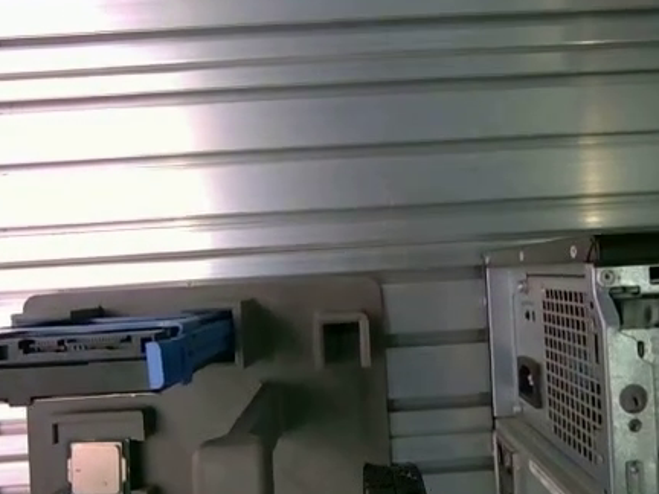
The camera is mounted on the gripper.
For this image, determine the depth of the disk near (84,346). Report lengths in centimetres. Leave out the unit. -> 22.2
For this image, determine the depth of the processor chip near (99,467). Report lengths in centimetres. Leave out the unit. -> 35.2
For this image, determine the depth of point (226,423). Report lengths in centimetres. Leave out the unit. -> 36.4
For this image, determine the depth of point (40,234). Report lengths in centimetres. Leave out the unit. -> 38.1
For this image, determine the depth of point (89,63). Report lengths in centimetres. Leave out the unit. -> 38.5
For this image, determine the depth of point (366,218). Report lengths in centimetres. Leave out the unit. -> 37.5
